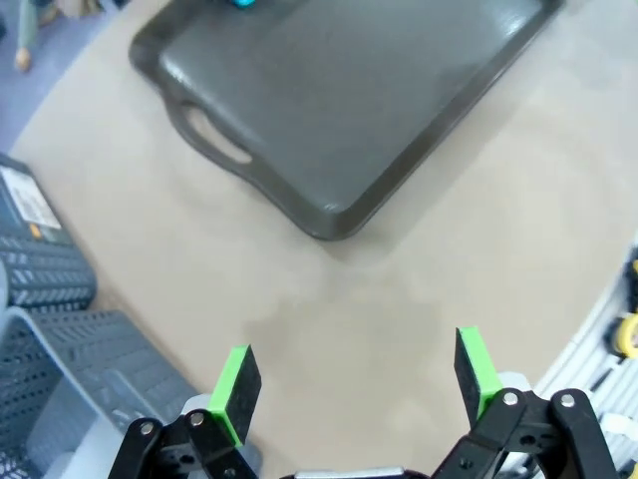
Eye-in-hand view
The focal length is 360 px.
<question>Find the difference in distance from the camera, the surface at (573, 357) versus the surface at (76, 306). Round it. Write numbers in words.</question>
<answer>Thirteen centimetres</answer>
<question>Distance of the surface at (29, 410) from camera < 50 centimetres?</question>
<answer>Yes</answer>
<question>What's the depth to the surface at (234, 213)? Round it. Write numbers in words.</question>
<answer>Thirty centimetres</answer>
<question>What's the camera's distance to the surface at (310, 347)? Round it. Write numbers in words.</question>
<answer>Twenty-nine centimetres</answer>
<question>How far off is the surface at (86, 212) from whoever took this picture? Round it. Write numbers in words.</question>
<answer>Thirty centimetres</answer>
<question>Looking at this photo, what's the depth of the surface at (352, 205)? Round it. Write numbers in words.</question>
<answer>Twenty-nine centimetres</answer>
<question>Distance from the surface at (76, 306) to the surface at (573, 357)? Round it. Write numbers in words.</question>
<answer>Sixty centimetres</answer>
